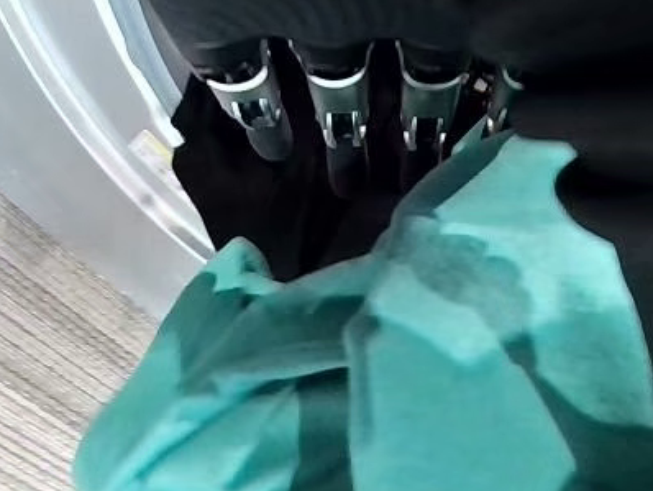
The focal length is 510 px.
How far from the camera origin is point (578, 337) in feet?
0.301

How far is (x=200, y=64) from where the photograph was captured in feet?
0.392

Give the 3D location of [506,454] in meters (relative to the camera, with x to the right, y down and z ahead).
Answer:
(0.031, 0.036, 0.084)

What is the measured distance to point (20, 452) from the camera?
0.479 metres

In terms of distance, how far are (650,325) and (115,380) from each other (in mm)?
551

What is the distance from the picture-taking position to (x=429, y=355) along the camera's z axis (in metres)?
0.095

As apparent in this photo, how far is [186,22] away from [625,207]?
0.077 meters

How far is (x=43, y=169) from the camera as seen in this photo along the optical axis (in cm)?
42.6

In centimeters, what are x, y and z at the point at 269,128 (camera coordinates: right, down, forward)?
(-1.7, -3.7, 17.0)

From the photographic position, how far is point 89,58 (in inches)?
12.89

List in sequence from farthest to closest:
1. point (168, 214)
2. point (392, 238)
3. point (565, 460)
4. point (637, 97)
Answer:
point (168, 214) → point (392, 238) → point (565, 460) → point (637, 97)

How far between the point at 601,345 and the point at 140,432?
10.6 centimetres

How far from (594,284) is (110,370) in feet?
1.728

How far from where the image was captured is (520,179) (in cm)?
10.1

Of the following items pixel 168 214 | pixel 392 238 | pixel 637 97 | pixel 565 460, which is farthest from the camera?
pixel 168 214

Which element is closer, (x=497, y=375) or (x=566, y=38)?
(x=566, y=38)

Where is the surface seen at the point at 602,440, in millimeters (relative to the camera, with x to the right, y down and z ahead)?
(46, 33, 80)

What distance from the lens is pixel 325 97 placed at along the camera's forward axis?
0.162m

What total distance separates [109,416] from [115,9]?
0.781 feet

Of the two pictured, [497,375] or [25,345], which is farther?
[25,345]

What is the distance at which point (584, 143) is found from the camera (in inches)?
2.23

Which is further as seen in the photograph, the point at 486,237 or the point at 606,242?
the point at 486,237

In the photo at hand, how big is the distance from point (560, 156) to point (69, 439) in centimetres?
52.7
